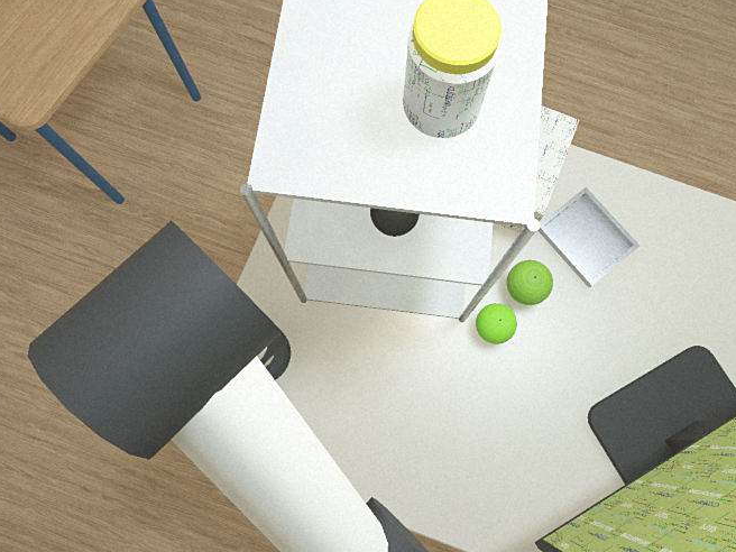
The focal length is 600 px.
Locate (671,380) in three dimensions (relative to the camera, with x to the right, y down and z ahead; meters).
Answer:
(0.447, 0.154, 0.858)

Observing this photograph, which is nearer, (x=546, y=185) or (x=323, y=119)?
(x=323, y=119)

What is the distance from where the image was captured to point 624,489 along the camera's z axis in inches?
27.23

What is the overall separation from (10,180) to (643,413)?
1743 millimetres

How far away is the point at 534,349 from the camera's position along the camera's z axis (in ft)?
2.895

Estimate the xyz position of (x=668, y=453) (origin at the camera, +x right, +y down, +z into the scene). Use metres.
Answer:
(0.429, 0.253, 0.832)

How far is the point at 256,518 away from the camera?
0.303m

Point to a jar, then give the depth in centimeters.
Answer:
[450,63], 40.9 centimeters

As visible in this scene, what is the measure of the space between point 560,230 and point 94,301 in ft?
2.640

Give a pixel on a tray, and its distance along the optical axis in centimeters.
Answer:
(587, 237), 92.3 centimeters

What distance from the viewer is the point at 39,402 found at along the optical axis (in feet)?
5.228

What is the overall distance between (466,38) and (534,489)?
0.648 metres

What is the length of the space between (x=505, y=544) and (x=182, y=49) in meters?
1.669

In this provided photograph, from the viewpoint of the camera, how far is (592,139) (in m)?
1.771

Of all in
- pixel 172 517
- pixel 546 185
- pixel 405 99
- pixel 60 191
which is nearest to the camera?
pixel 405 99

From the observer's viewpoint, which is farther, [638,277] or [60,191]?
[60,191]

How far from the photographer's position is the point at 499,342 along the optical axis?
85.1 cm

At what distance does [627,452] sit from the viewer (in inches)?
32.79

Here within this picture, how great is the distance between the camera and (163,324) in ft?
0.755
